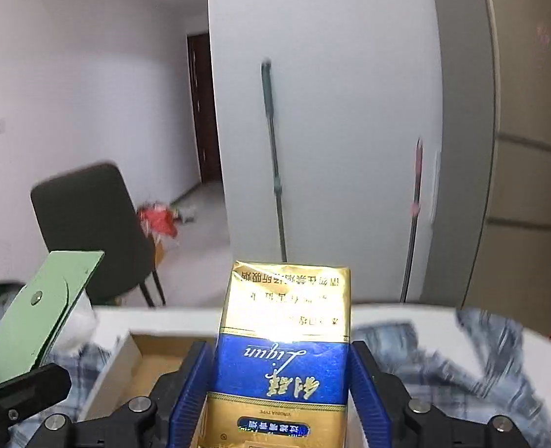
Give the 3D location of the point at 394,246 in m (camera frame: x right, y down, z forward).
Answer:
(0.549, 0.090, 1.313)

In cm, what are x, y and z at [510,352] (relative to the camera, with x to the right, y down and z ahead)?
(28.0, 13.8, 25.0)

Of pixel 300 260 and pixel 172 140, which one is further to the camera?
pixel 172 140

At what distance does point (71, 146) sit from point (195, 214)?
1535mm

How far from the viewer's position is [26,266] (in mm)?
1358

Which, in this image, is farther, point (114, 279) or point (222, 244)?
point (222, 244)

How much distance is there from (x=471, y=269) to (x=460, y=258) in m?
0.106

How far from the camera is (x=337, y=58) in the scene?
1.068m

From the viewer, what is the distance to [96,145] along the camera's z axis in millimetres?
2051

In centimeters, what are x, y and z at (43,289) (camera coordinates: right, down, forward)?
(-13.3, 3.1, 13.1)

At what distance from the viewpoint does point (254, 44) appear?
109.0cm

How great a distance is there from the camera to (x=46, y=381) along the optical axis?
0.089 m

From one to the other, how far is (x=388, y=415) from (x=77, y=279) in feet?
0.500

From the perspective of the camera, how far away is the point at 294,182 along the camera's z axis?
4.212 ft

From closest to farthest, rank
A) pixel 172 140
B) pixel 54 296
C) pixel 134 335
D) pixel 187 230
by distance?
1. pixel 54 296
2. pixel 134 335
3. pixel 187 230
4. pixel 172 140

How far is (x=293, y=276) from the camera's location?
0.126 m

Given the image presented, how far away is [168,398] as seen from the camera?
2.90 inches

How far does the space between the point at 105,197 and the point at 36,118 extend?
1.254 meters

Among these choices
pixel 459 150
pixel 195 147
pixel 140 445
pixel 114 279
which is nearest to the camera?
pixel 140 445

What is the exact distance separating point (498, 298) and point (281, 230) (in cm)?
94.3

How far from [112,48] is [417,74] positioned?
96.90 inches

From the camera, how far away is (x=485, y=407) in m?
0.173
